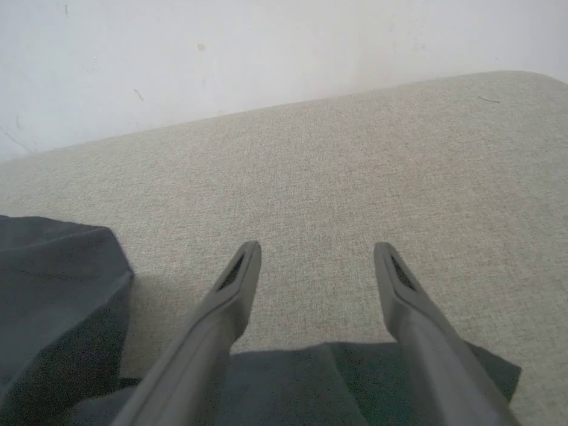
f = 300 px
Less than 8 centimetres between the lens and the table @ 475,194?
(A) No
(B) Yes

A

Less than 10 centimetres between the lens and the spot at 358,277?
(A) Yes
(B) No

B

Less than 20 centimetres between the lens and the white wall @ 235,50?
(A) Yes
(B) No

B

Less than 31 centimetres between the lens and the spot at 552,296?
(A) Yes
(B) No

A

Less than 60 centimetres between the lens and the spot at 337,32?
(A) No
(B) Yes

B

